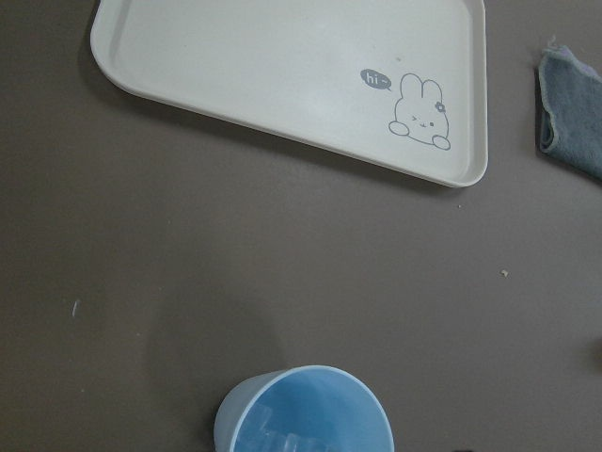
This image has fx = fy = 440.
| the point at [91, 186] distance from viewpoint (centimeters) | 25.8 |
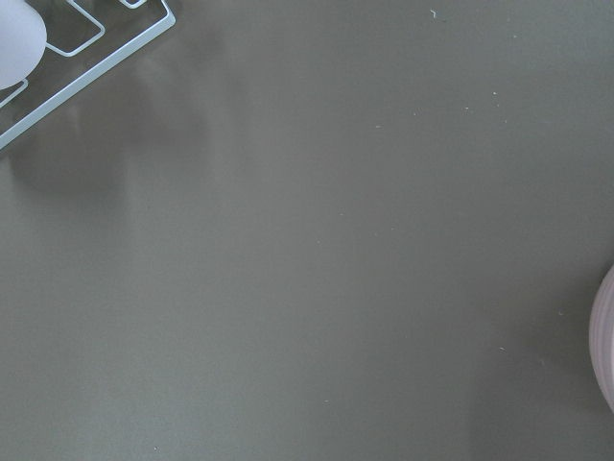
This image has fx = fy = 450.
| the point at [484, 317] distance from viewpoint (centimeters) | 37.0 |
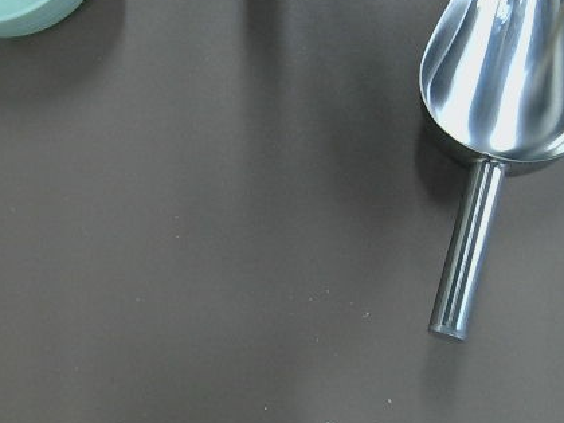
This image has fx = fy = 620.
| the point at [250, 93] distance from viewpoint (centimeters) | 38.6 |
